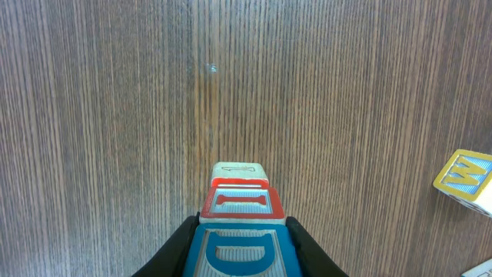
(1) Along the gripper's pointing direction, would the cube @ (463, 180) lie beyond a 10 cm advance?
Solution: no
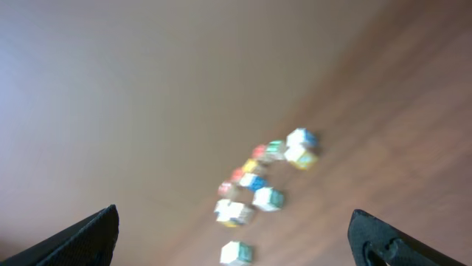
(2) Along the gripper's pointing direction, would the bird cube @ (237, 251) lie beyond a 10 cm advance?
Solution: yes
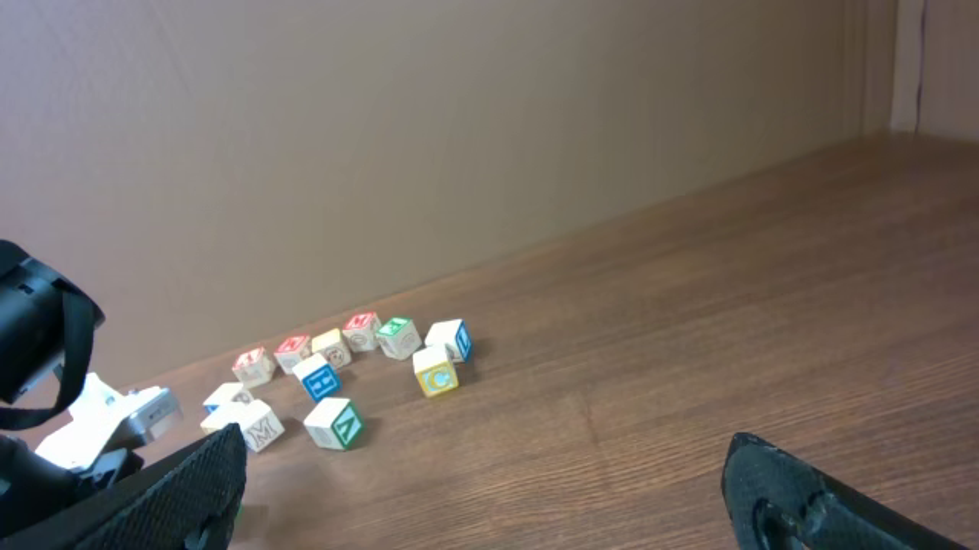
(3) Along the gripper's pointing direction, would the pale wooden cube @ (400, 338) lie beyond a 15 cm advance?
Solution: yes
